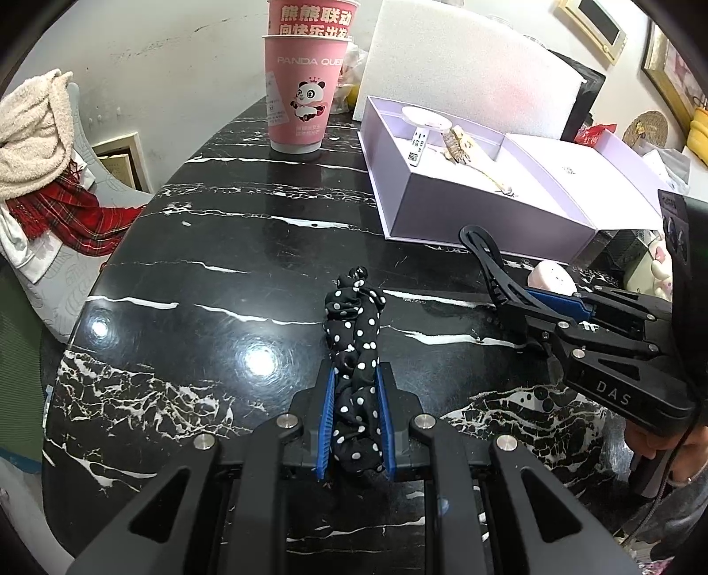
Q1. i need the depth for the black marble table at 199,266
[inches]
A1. 6.0 in

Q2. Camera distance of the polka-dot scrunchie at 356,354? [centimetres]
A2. 11.5 cm

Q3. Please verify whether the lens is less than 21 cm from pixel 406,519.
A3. Yes

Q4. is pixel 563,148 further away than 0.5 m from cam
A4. No

